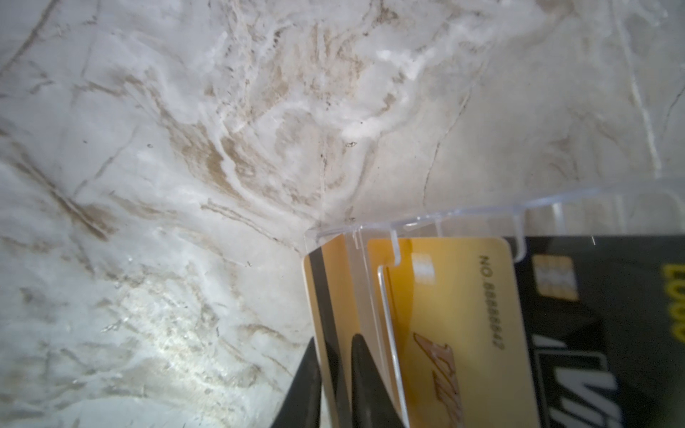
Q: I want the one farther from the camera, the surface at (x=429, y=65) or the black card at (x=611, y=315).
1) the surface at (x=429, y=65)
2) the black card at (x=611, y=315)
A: 1)
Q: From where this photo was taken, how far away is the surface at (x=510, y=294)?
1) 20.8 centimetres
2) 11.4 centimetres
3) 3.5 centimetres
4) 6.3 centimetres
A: 4)
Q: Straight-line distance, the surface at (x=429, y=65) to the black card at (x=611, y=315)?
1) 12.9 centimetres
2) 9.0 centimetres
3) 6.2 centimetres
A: 1)
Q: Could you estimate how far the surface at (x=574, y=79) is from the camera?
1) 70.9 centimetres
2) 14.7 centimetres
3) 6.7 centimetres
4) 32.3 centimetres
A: 2)
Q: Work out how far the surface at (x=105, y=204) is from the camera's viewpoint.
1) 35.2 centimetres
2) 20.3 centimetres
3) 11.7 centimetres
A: 3)
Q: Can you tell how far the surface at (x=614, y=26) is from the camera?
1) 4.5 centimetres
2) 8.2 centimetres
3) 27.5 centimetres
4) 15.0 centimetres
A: 4)
